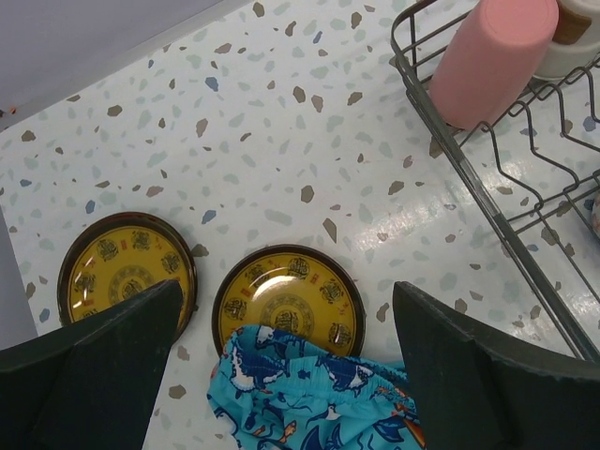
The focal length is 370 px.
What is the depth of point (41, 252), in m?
0.420
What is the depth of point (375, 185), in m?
0.378
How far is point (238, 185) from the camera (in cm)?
39.8
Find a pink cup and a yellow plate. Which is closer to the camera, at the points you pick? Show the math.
Pink cup: pixel (499, 46), depth ≈ 24.9 cm
Yellow plate: pixel (291, 288), depth ≈ 37.3 cm
Depths: 24.9 < 37.3
Closer to the camera: pink cup
